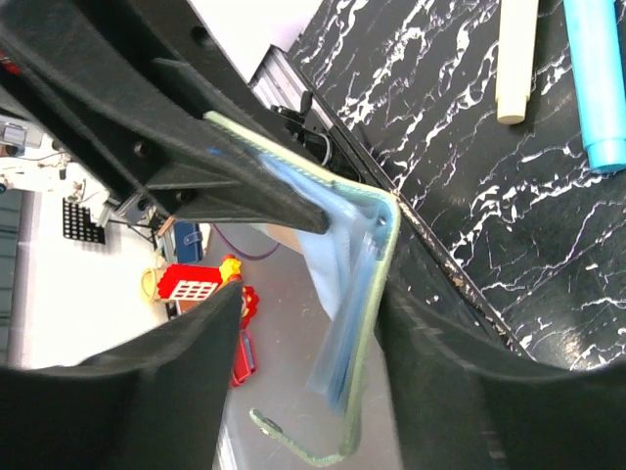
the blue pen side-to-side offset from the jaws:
0.239 metres right.
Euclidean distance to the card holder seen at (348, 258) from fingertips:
0.023 metres.
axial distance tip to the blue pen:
0.271 metres.
